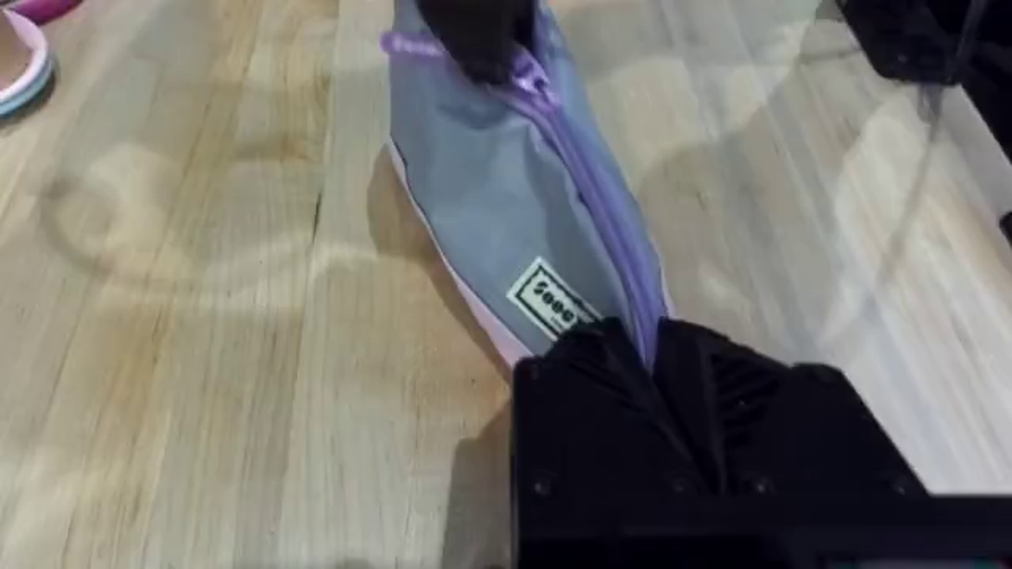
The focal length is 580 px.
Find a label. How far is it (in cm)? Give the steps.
Pixel: (557, 297)
Endpoints: (533, 322), (568, 287)
Size in the image = √((568 - 533)² + (322 - 287)²) = 49 px
True size ≈ 1.7 cm
Depth = focal length × true size / size in the image = 580 × 1.7 / 49 = 20.1 cm
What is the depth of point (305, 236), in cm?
28.0
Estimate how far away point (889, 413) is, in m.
0.279
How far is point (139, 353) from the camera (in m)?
0.241
